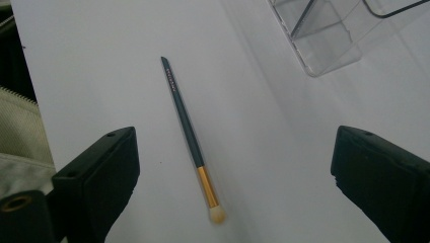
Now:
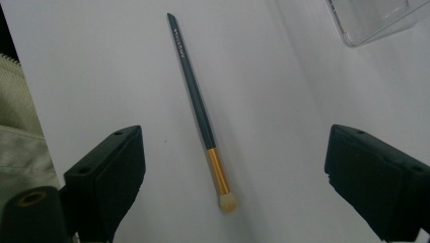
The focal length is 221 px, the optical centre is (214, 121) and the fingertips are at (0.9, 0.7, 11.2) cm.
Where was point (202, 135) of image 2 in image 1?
[192, 155]
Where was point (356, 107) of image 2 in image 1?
[324, 127]
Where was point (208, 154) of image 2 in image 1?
[198, 172]
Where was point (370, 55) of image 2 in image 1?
[330, 83]
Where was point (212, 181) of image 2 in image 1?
[202, 196]
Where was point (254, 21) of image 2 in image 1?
[232, 60]
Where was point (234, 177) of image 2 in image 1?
[222, 191]
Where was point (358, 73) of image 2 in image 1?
[322, 98]
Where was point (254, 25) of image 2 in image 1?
[232, 63]
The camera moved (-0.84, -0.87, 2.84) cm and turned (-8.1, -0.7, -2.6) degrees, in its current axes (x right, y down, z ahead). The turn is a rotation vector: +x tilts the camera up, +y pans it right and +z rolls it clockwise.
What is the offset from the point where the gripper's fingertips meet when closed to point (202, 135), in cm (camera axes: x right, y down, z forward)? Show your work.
Same point in image 1: (192, 155)
Lens distortion: small
Corrected for the turn = (192, 155) rotated by (8.1, 0.7, 2.6) degrees = (194, 123)
Disparity in y = 123 − 135 = -12 px
Pixels from centre = 123 − 121 = 2 px
Depth = (focal length × move down − pixels from centre × move ahead) / disparity = (221 × (-0.87) − 2 × 2.84) / (-12) = (-192.27 − 5.68) / (-12) = -197.95 / (-12) = 16.5 cm
Right of the camera = (x − centre x) × depth / focal length = (202 − 214) × 16.5 / 221 = -0.9 cm
Down from the camera = (y − centre y) × depth / focal length = (135 − 121) × 16.5 / 221 = 1.0 cm
From the fingertips = (right, down, depth) − fingertips = (-0.9, 1.0, 16.5) − (0.9, 0.7, 11.2) = (-1.8, 0.3, 5.3) cm
Between the fingers? no
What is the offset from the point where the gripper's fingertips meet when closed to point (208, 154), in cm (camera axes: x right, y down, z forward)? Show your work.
Same point in image 1: (198, 172)
Lens distortion: small
Corrected for the turn = (198, 172) rotated by (8.1, 0.7, 2.6) degrees = (199, 139)
Disparity in y = 139 − 154 = -15 px
Pixels from centre = 139 − 121 = 18 px
Depth = (focal length × move down − pixels from centre × move ahead) / disparity = (221 × (-0.87) − 18 × 2.84) / (-15) = (-192.27 − 51.12) / (-15) = -243.39 / (-15) = 16.2 cm
Right of the camera = (x − centre x) × depth / focal length = (208 − 214) × 16.2 / 221 = -0.4 cm
Down from the camera = (y − centre y) × depth / focal length = (154 − 121) × 16.2 / 221 = 2.4 cm
From the fingertips = (right, down, depth) − fingertips = (-0.4, 2.4, 16.2) − (0.9, 0.7, 11.2) = (-1.3, 1.7, 5.0) cm
Between the fingers? no
